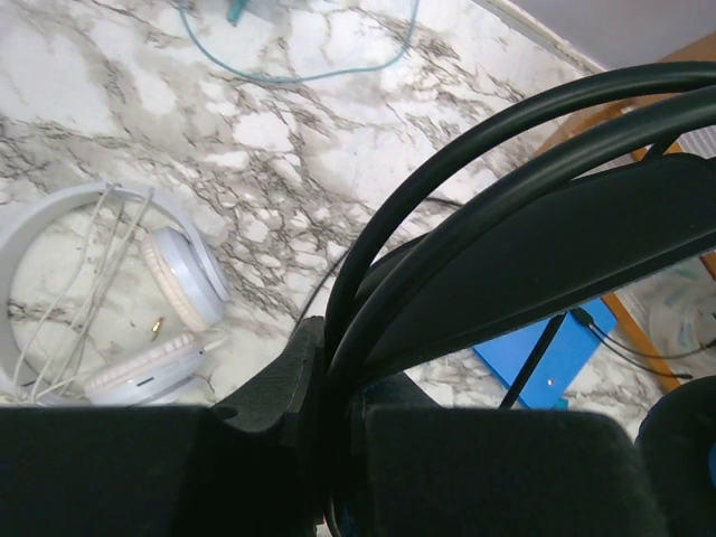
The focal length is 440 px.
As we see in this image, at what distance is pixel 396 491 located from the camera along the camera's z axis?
0.100 feet

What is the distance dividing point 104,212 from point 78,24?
0.168 metres

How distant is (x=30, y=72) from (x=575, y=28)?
593 millimetres

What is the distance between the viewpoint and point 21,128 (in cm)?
37.1

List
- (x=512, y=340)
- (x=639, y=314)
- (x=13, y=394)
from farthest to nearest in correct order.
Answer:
(x=639, y=314) → (x=512, y=340) → (x=13, y=394)

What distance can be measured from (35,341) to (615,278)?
17.31 inches

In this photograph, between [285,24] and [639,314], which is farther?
[639,314]

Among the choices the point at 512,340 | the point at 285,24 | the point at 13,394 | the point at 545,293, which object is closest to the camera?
the point at 545,293

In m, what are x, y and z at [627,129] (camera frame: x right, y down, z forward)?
(0.045, -0.025, 0.074)

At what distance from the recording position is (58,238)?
0.377 metres

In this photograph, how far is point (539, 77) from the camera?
1.771 ft

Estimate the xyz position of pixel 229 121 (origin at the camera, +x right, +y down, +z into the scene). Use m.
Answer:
(-0.128, -0.148, 0.424)

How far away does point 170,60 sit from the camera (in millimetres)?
409

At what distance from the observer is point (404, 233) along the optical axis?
47.8 cm

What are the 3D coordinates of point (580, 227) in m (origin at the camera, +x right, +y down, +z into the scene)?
(0.044, -0.009, 0.089)

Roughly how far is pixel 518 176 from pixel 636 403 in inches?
24.78

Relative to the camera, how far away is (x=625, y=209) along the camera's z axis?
8.8cm

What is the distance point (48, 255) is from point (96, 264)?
1.49 inches

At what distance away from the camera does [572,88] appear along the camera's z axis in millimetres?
90

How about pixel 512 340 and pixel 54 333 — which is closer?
pixel 54 333

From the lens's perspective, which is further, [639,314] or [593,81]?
[639,314]

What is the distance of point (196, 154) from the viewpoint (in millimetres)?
414
